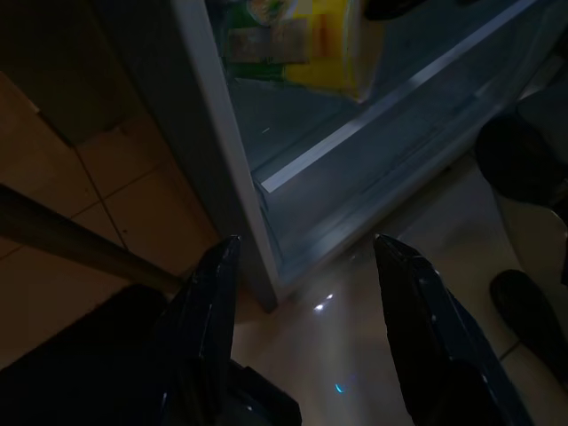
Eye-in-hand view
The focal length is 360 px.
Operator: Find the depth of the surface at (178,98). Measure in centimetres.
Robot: ~15.7 centimetres
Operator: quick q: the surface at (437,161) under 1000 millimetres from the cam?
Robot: yes
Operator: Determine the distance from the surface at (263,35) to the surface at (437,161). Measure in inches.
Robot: ~15.6 inches
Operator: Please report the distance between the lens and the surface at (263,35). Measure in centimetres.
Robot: ~25.0 centimetres
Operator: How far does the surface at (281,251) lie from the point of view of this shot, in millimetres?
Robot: ~475 millimetres
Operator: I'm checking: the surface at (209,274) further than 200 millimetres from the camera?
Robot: no
